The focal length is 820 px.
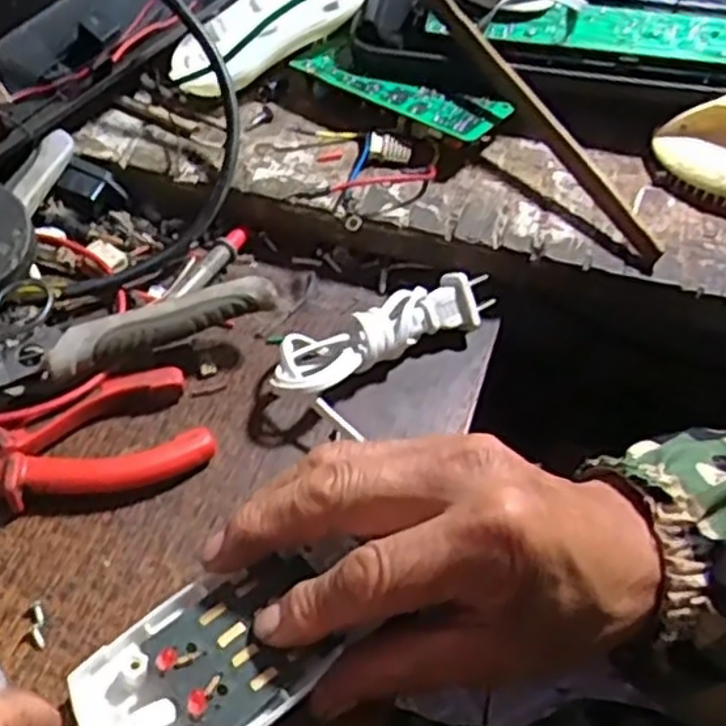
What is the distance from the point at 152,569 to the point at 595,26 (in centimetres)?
37.0

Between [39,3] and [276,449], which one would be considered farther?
[39,3]

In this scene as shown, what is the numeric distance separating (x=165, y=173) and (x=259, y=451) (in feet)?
0.527

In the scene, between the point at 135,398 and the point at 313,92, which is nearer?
the point at 135,398

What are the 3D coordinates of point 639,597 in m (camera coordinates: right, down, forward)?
(0.094, 0.080, 0.285)

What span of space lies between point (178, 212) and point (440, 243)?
134 mm

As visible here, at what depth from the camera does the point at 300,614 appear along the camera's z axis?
10.27 inches

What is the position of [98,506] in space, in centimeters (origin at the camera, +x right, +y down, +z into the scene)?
(-10.4, 5.6, 31.4)

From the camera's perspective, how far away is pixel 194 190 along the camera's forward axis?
0.411m

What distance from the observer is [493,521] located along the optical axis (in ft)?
0.798

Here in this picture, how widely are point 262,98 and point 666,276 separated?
0.232 m

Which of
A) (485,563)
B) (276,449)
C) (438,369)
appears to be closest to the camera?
(485,563)

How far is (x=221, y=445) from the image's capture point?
34.3cm

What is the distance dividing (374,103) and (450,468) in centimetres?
23.6

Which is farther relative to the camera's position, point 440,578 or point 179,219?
point 179,219

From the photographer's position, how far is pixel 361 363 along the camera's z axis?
0.357m

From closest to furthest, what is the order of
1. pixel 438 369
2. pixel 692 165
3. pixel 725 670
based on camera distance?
1. pixel 725 670
2. pixel 438 369
3. pixel 692 165

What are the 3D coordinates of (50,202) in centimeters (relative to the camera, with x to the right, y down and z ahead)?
(-15.7, -8.1, 40.5)

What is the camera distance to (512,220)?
1.330 feet

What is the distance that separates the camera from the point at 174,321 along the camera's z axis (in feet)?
1.120

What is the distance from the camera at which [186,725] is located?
0.257 m

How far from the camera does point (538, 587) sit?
0.832 ft

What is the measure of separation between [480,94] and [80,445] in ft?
0.898
